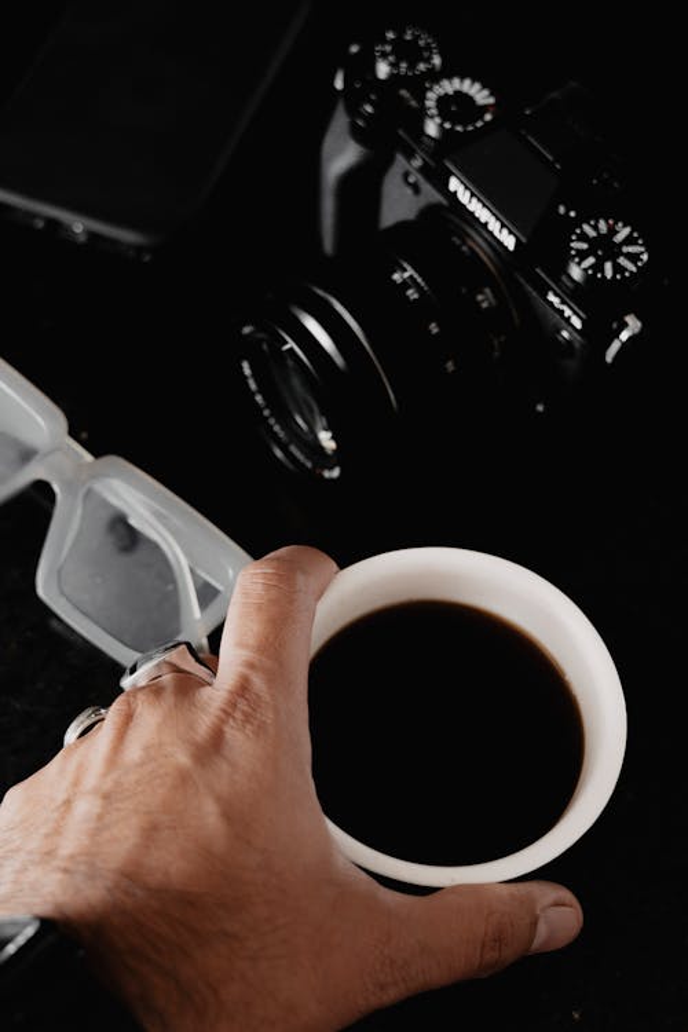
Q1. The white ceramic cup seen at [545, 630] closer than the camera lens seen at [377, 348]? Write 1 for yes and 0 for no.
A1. 1

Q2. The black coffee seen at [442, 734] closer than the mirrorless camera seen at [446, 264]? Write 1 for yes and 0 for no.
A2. 1

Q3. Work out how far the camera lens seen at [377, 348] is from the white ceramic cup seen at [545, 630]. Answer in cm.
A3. 10.6 centimeters

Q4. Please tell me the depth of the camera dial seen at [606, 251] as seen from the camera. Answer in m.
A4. 0.450 meters

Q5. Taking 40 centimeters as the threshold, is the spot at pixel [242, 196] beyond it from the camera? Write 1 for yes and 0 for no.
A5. 1

